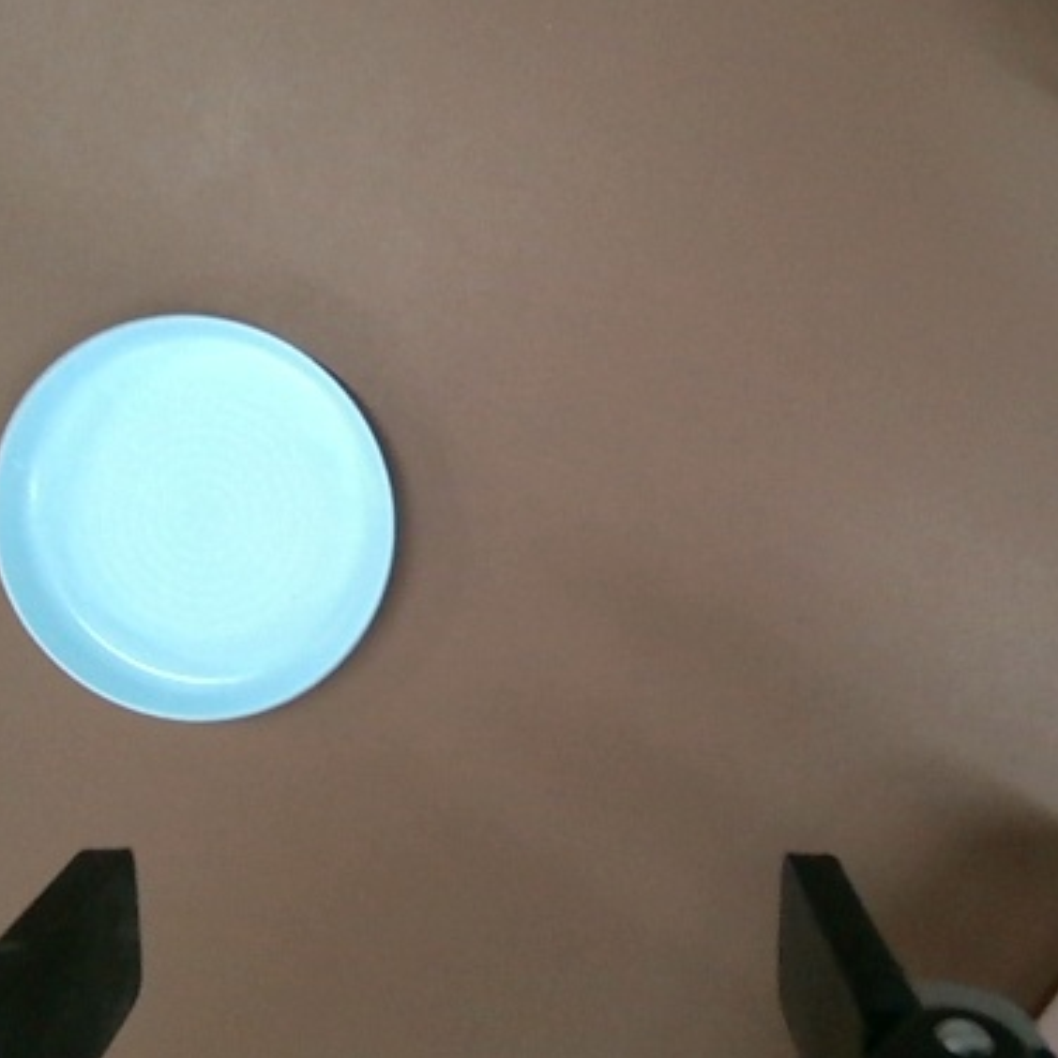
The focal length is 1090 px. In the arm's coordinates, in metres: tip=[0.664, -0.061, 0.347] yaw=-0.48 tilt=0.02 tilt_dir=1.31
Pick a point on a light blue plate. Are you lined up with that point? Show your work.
Light blue plate: pixel (189, 510)
Where the gripper would land: (508, 579)
Error right in the image ≈ -0.148 m
Error up in the image ≈ 0.036 m
Image right, in the arm's axes = (cos(yaw), sin(yaw)) = (cos(-0.48), sin(-0.48)) = (0.887, -0.462)
Image up, in the arm's axes = (-sin(yaw), cos(yaw)) = (0.462, 0.887)
Move = error right · image right + error up · image up = -0.148 · (0.887, -0.462) + 0.036 · (0.462, 0.887) = (-0.115, 0.100) m
Target = tip + move = (0.664, -0.061) + (-0.115, 0.100) = (0.549, 0.039) m
Distance to move = √((-0.115)² + 0.100²) = 0.152 m
Lined up (within 0.02 m)? 0.152 ≥ 0.02, so no
